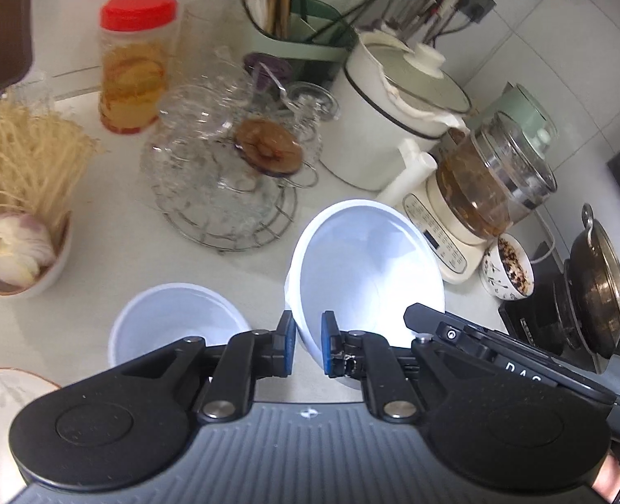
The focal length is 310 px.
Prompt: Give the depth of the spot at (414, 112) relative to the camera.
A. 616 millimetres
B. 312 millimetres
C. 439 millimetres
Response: B.

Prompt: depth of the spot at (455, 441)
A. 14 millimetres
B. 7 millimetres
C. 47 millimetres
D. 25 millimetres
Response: C.

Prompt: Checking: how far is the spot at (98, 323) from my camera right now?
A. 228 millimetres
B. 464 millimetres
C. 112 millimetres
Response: A.

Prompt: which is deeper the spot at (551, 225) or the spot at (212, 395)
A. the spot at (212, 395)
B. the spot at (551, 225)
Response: B.

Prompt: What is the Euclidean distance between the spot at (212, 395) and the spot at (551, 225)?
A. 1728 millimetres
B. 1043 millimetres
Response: B.

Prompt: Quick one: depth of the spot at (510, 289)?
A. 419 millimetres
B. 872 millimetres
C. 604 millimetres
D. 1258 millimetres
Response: A.

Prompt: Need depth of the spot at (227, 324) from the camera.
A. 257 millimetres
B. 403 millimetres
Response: A.

